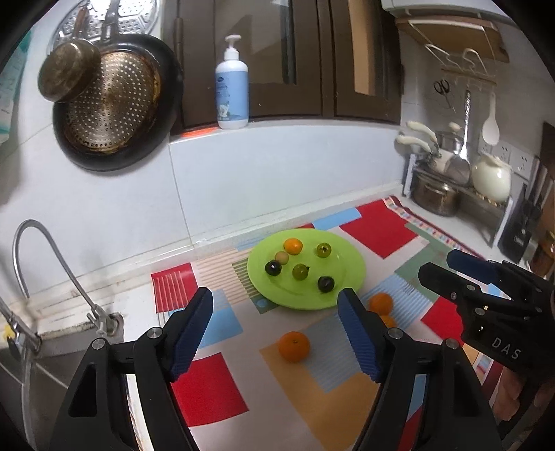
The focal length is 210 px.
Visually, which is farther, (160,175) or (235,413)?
(160,175)

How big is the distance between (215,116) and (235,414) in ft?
1.540

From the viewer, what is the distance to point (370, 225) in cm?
50.0

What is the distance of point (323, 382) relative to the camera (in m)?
0.212

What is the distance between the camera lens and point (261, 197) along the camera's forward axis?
0.419m

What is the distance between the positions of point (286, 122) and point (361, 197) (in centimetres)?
29.6

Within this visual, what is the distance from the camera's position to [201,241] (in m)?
0.397

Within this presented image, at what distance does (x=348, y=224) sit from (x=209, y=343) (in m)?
0.408

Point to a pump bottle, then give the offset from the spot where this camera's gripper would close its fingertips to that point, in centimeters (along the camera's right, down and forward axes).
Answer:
[231, 90], offset (-7.2, -27.6, 16.0)

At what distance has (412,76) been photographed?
458 mm

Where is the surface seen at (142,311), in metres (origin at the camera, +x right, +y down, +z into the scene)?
(-0.229, 0.131, 0.300)

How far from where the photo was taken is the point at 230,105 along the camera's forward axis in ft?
1.002

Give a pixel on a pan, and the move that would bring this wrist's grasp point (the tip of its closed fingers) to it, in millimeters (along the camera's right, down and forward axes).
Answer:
(114, 104), offset (-209, -206, 48)

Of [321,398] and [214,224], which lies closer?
[321,398]

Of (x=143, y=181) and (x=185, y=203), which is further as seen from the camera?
(x=185, y=203)

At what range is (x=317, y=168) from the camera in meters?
0.450

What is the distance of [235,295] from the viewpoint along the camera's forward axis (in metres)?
0.341

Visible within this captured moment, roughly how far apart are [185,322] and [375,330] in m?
0.080

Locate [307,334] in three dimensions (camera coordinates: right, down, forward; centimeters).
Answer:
(4.5, 13.9, 27.5)

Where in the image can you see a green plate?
(347, 278)

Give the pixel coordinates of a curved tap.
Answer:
[63, 265]
